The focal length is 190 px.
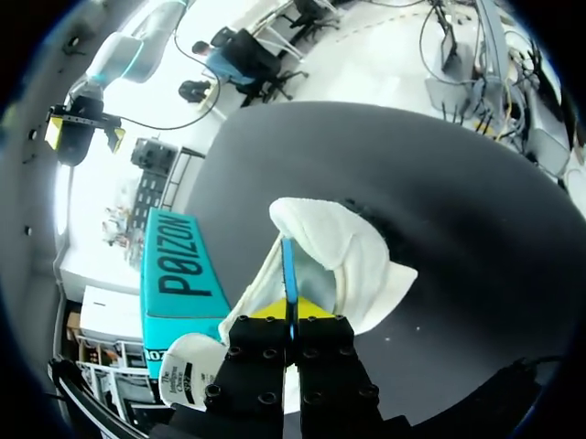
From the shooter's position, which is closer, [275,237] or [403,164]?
[403,164]

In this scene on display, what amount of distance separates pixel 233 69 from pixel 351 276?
2.151 m

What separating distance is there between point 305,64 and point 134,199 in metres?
2.837

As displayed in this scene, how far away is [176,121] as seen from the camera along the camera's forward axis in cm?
206.8

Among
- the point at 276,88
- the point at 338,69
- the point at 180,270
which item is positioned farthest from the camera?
the point at 276,88

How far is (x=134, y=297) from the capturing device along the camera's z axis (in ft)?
7.908

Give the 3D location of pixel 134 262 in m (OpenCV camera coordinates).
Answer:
(-2.738, 0.663, 2.445)

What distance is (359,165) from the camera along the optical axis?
0.204 m

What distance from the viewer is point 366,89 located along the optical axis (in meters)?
1.105

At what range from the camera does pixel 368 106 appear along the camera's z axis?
210mm

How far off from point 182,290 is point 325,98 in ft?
5.630

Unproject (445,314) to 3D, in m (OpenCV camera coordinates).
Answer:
(0.125, 0.074, 0.109)

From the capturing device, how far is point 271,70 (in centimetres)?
154.6

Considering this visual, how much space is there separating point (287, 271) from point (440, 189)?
0.493 feet

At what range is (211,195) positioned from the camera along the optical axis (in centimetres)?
51.4

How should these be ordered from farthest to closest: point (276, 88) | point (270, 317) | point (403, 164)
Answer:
1. point (276, 88)
2. point (403, 164)
3. point (270, 317)

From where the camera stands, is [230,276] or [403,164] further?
[230,276]

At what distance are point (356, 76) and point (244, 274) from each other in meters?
1.707

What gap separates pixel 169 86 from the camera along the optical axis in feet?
5.679

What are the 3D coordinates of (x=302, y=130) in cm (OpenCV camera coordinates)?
(1.5, -15.5, 29.1)

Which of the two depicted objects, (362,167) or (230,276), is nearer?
(362,167)

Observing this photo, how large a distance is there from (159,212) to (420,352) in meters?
0.637

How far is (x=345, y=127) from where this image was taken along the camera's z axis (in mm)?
230
